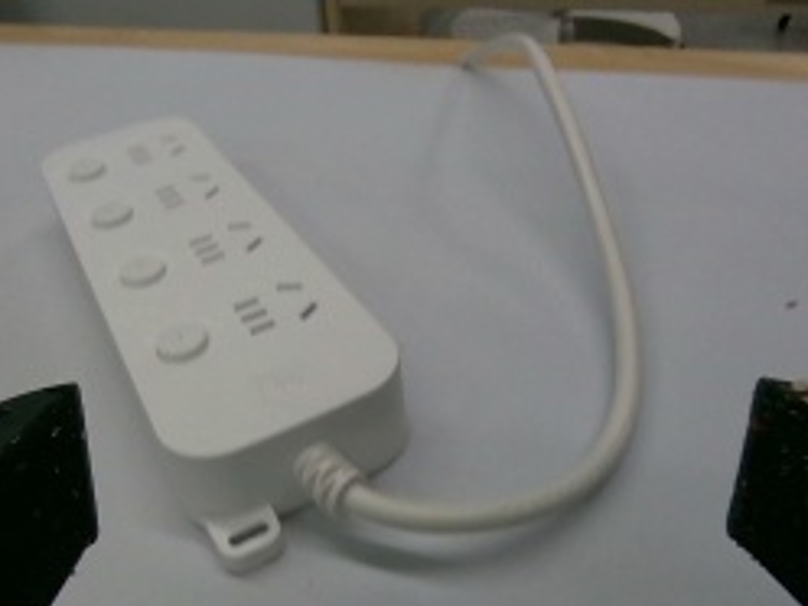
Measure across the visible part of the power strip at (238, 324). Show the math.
True size ≈ 6.6 cm
Opposite edges: (127, 370), (338, 283)
Size in the image = √((338 - 127)² + (370 - 283)²) = 228 px
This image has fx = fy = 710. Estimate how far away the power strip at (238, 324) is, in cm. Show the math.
Depth = focal length × true size / size in the image = 710 × 6.6 / 228 = 20.6 cm
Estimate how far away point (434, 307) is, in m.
0.25
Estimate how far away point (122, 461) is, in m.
0.21
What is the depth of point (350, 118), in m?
0.36
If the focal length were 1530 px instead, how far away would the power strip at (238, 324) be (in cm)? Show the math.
Depth = focal length × true size / size in the image = 1530 × 6.6 / 228 = 44.3 cm
